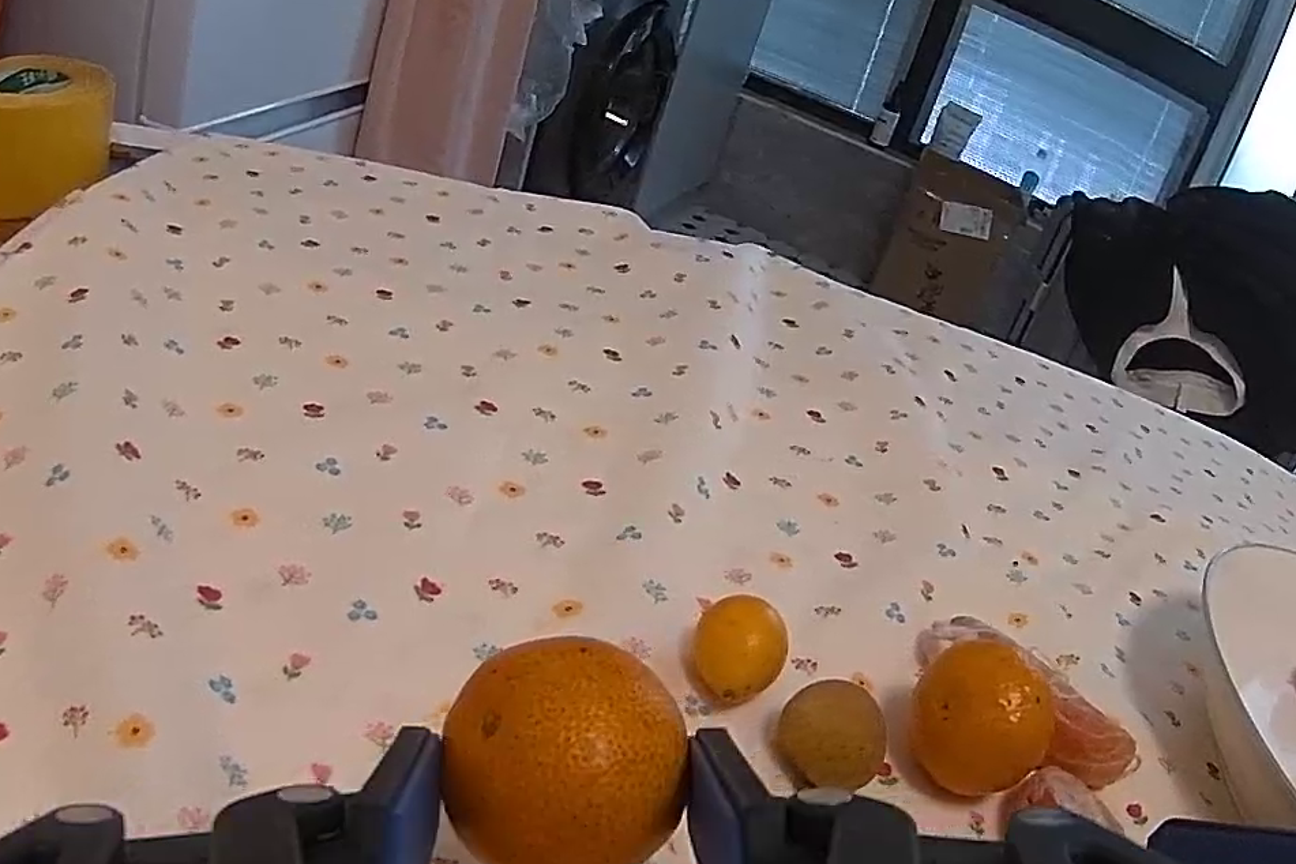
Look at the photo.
### Is the small yellow fruit at (742, 643)'s width under 1.2 centimetres? Yes or no?
No.

### Tell me the distance from the viewpoint to the white plate. Use centimeters.
32.9 centimetres.

### What's the camera depth reading for the orange at (560, 742) (centimeters)?
13.9 centimetres.

